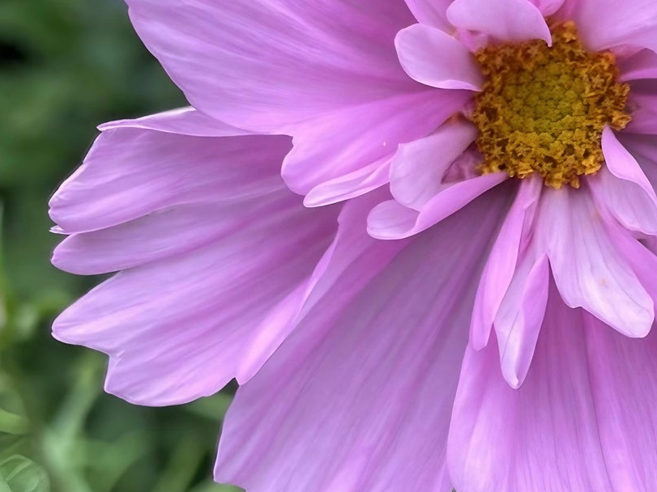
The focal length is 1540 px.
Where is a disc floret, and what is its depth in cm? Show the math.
Position in the image: (548, 107)
Edges: (481, 165), (611, 53)
Size in pixels = sqrt((611 - 481)^2 + (165 - 53)^2) = 172 px
True size: about 1.4 cm
Distance from the camera = focal length * true size / size in pixels = 1540 * 1.4 / 172 = 12.5 cm
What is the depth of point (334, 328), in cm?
12.1
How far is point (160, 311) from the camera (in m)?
0.115
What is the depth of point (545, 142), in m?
0.127
